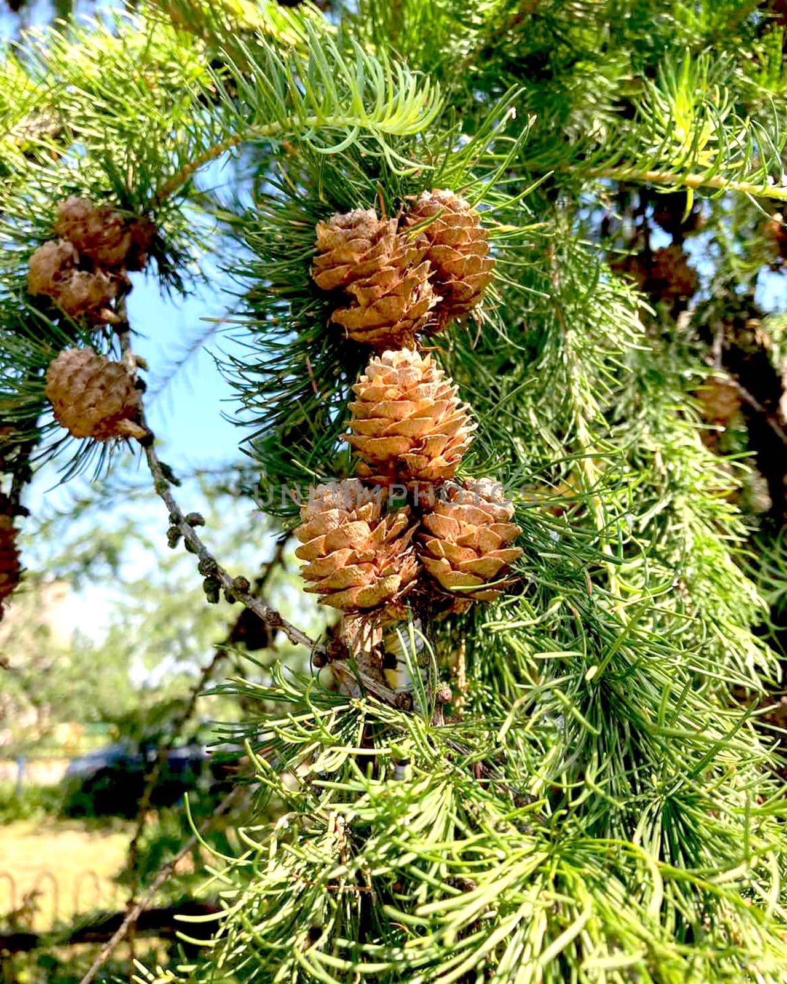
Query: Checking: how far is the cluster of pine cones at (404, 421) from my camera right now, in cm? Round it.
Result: 23
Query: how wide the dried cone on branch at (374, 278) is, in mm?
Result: 24
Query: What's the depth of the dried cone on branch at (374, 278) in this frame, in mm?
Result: 252
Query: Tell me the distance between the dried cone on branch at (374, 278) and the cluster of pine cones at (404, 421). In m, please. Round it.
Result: 0.04
